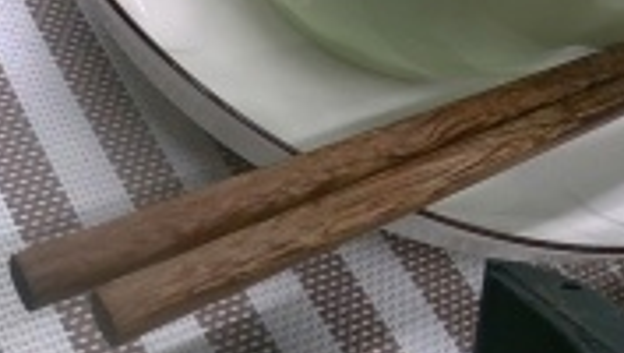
Q1. Roughly how far is the spot at pixel [424, 178] from the spot at pixel [548, 322] in the actual scene? Tell me briefly.
A1. Roughly 1.6 inches.

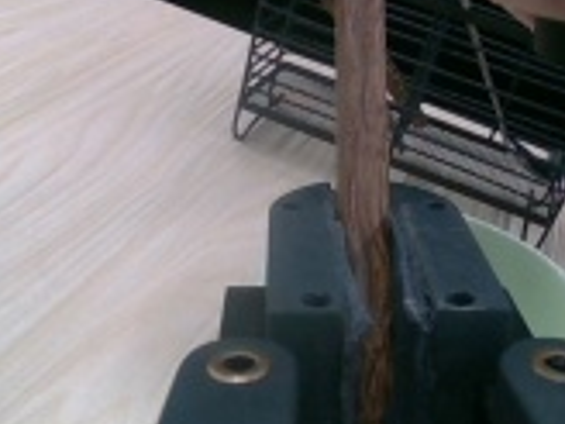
Q2. Roughly how far is the spot at pixel [80, 118] from the spot at pixel [235, 405] in the actual scene? Tell me briefly.
A2. Roughly 16.5 inches.

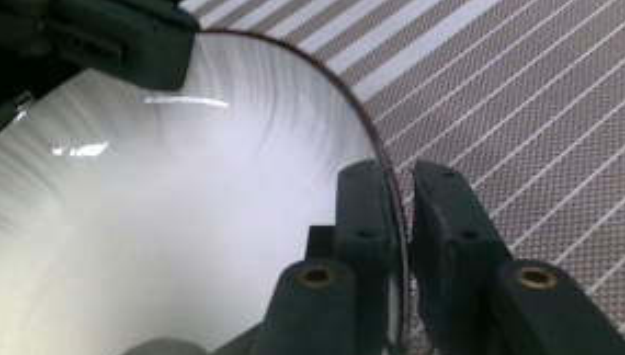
Q3. Roughly how far is the spot at pixel [279, 108] from the spot at pixel [406, 110] in the actual scene? Tell me briefly.
A3. Roughly 2.3 inches.

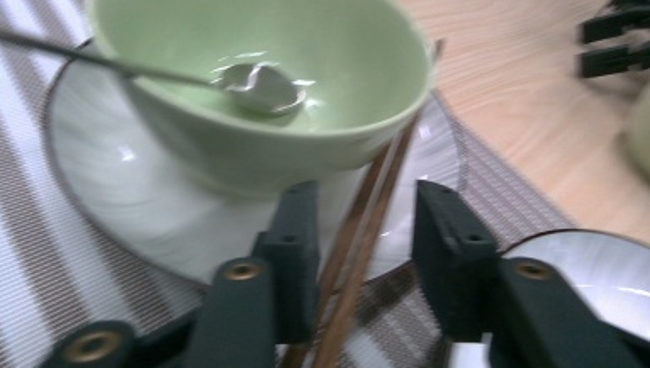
Q4. Roughly how far is the spot at pixel [28, 289] from the spot at pixel [129, 133] in the actual scene? Tell me briefly.
A4. Roughly 2.9 inches.

